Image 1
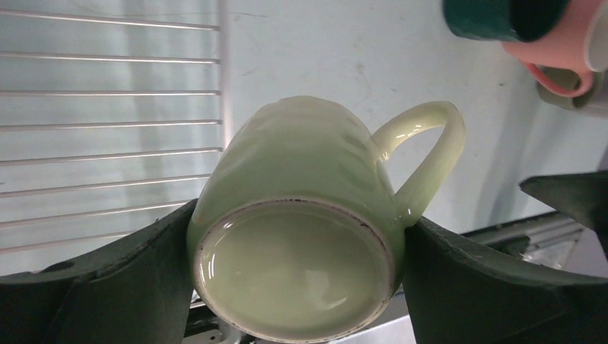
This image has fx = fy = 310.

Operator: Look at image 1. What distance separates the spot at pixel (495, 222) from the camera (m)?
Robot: 0.562
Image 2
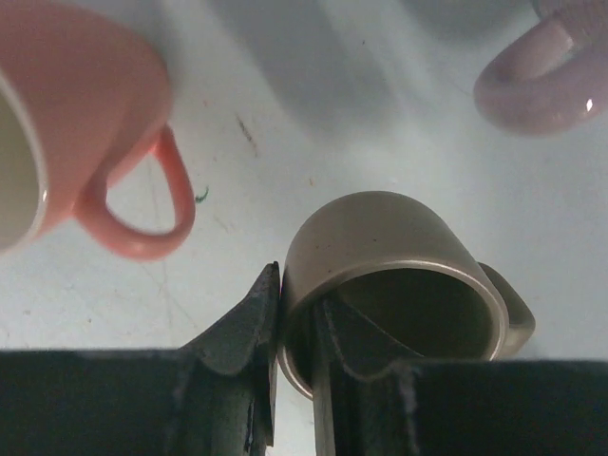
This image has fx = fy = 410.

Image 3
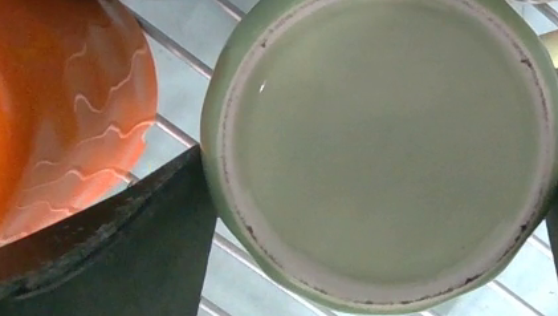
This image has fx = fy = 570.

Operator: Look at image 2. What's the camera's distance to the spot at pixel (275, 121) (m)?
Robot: 0.201
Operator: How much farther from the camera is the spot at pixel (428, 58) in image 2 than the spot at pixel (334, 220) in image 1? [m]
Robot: 0.082
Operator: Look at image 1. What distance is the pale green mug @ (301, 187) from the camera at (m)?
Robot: 0.093
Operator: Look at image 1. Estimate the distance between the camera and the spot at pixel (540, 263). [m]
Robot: 0.683
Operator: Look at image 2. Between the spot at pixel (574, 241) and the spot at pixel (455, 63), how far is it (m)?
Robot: 0.104
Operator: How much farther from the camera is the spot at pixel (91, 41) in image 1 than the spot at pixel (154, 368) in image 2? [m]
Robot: 0.202
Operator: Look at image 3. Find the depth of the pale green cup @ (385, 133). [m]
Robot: 0.114
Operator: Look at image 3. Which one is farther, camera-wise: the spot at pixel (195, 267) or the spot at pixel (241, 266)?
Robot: spot at pixel (241, 266)
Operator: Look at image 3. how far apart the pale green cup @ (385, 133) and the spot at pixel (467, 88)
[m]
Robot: 0.019
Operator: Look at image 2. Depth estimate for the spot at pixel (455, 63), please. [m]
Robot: 0.175
